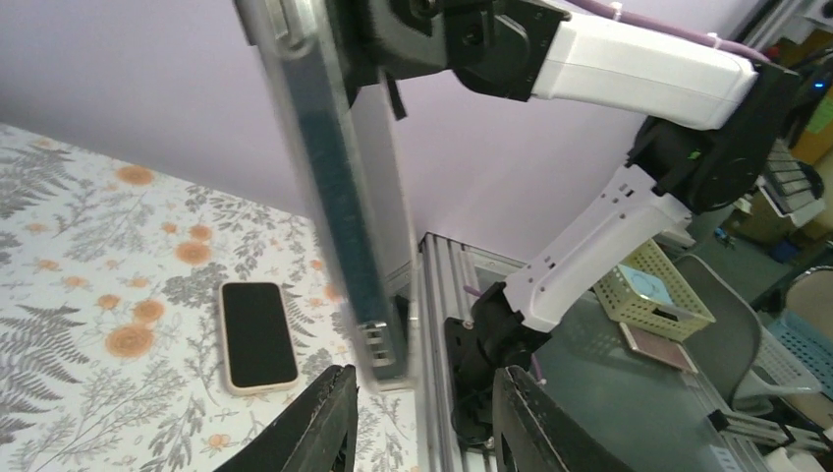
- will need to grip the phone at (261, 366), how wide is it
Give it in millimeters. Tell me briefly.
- The real width of the phone at (261, 366) is roughly 72 mm.
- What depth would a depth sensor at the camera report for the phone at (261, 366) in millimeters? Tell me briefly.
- The phone at (261, 366) lies at roughly 455 mm from the camera.
